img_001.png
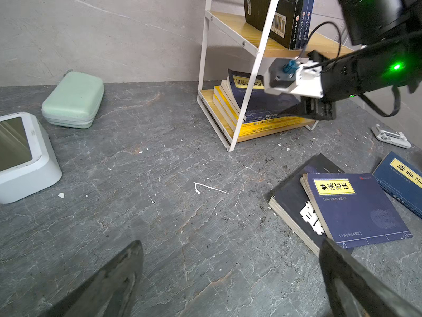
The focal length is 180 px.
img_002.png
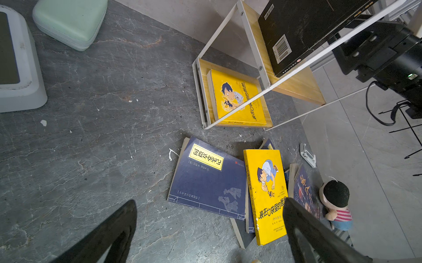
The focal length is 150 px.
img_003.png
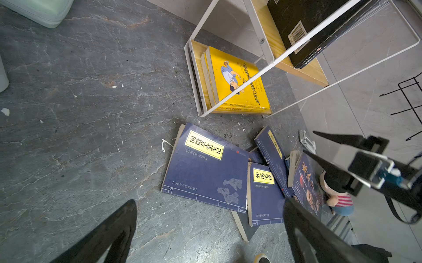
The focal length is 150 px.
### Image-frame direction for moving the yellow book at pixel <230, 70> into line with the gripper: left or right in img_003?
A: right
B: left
B

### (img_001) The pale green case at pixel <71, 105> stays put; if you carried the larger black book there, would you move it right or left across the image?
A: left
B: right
A

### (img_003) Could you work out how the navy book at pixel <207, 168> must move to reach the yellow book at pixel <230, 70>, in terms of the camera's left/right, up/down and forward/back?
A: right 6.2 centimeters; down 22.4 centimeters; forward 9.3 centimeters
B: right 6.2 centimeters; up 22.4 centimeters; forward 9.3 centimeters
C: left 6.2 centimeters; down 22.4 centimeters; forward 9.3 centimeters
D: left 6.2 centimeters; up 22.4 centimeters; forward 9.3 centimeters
B

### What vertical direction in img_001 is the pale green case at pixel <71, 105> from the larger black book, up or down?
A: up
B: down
B

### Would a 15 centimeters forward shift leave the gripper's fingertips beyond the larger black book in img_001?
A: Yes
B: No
B

